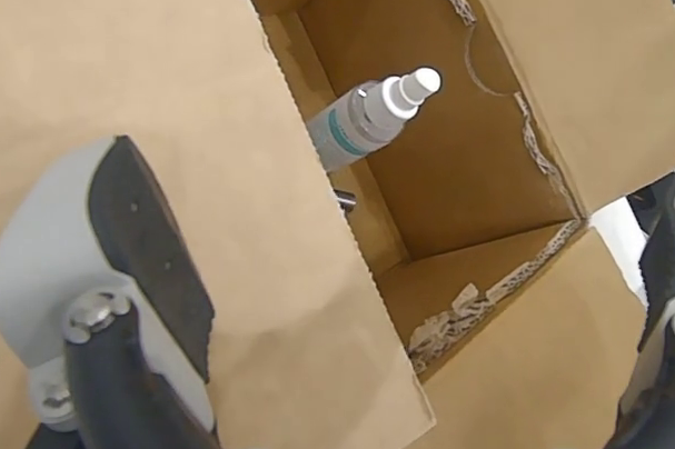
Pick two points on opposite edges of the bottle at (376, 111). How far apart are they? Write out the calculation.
Actual size ≈ 3.7 cm
Edges: (360, 84), (393, 140)
Size in pixels = √((393 − 360)² + (140 − 84)²) = 65 px
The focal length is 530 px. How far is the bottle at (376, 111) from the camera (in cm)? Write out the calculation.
Depth = focal length × actual size / size in pixels = 530 × 3.7 / 65 = 30.2 cm
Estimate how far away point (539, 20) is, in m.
0.331
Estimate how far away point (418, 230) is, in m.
0.402
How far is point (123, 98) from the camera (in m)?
0.135
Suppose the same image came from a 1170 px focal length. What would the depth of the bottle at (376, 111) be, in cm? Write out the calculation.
Depth = focal length × actual size / size in pixels = 1170 × 3.7 / 65 = 66.6 cm
